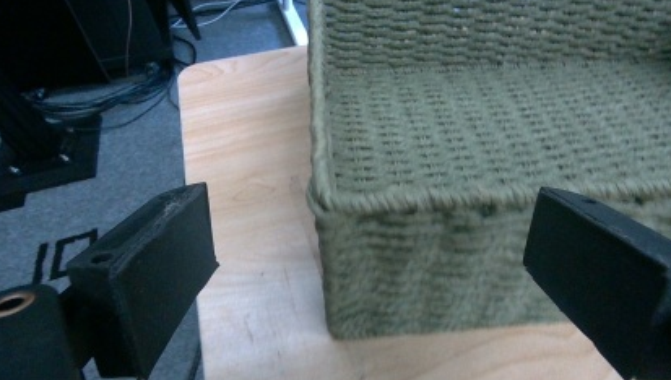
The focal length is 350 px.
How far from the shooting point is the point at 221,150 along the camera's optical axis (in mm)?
297

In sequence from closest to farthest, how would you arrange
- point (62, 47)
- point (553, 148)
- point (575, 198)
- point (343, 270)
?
1. point (575, 198)
2. point (343, 270)
3. point (553, 148)
4. point (62, 47)

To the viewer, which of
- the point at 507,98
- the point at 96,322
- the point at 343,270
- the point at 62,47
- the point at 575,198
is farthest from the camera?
the point at 62,47

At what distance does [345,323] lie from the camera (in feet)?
0.605

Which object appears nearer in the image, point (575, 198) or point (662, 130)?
point (575, 198)

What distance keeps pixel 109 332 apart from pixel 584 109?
388 mm

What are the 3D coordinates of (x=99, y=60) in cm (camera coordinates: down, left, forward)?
(-44.6, 81.2, 120.9)

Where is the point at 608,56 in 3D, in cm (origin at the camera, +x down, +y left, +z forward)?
(-14.3, -29.0, 37.1)

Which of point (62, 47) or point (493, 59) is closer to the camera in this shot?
point (493, 59)

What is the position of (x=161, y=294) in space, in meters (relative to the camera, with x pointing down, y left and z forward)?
(0.021, 0.035, 0.071)

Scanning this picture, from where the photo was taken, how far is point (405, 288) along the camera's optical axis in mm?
161

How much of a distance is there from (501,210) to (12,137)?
4.379 ft

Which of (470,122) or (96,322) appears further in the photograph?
(470,122)

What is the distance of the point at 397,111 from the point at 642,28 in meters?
0.277

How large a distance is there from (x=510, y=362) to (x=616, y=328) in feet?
0.481

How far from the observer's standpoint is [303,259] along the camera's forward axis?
0.763 feet

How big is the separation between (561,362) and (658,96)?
0.295m

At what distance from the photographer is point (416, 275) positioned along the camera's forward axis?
15.3cm

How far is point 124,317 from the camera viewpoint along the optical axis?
0.061m

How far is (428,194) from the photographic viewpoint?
12.3 cm

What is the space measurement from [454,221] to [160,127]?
50.13 inches

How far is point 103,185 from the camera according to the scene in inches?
41.22

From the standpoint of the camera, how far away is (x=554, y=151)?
28.8 centimetres
